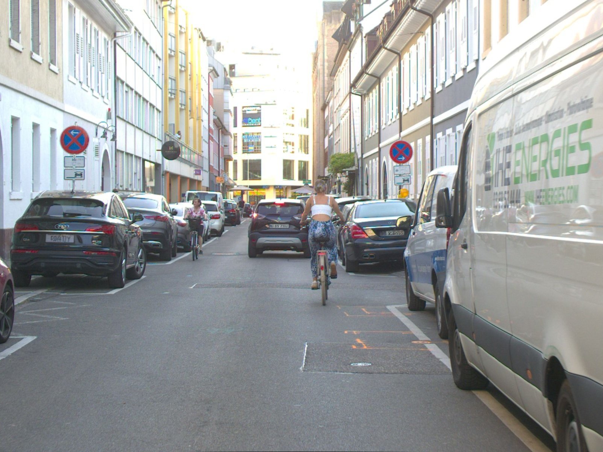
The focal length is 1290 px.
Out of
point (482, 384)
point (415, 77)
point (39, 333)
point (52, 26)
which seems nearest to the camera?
point (482, 384)

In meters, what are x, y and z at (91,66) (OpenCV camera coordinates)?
(-6.67, -5.01, 40.82)

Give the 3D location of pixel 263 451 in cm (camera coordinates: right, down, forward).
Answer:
(-23, 135, 776)

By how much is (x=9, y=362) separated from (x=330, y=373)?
123 inches

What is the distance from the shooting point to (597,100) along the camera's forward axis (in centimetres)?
535

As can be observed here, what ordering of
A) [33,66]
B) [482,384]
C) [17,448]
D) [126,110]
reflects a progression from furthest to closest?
[126,110], [33,66], [482,384], [17,448]

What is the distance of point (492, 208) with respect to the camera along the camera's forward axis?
327 inches

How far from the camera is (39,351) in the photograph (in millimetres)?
12946

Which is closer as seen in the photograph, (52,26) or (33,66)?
(33,66)

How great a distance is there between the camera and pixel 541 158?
6.56 metres

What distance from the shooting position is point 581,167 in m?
5.60

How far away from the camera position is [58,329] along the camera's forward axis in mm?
15063

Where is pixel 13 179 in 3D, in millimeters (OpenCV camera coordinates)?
(-6585, -1049, 29441)

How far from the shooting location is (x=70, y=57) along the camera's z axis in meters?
37.2

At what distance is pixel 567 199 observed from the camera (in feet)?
19.3

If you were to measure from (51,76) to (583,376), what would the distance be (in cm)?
2982

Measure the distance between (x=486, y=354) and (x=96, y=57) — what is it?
35028 millimetres

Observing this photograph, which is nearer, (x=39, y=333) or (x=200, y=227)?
(x=39, y=333)

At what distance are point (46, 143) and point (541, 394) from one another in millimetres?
28420

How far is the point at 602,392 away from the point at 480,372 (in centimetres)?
438

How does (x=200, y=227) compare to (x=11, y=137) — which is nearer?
(x=11, y=137)

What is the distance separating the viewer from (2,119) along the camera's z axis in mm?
28753

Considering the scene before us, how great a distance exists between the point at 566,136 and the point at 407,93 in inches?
2016
